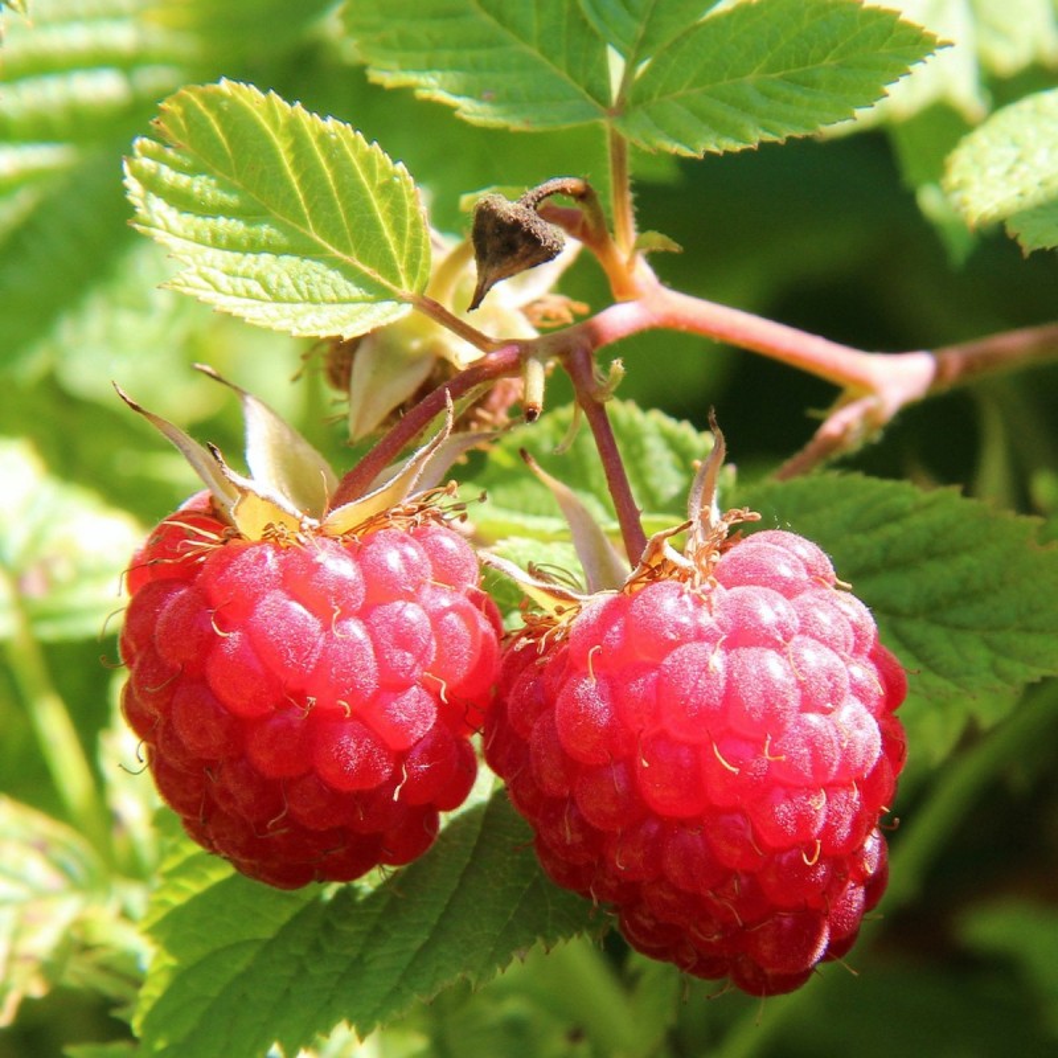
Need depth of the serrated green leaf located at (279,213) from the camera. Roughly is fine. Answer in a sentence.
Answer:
It's 122 mm away.
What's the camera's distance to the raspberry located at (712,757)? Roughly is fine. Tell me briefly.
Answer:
Close to 110 mm.
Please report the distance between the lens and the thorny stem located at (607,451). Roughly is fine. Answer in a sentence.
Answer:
Its depth is about 122 mm.
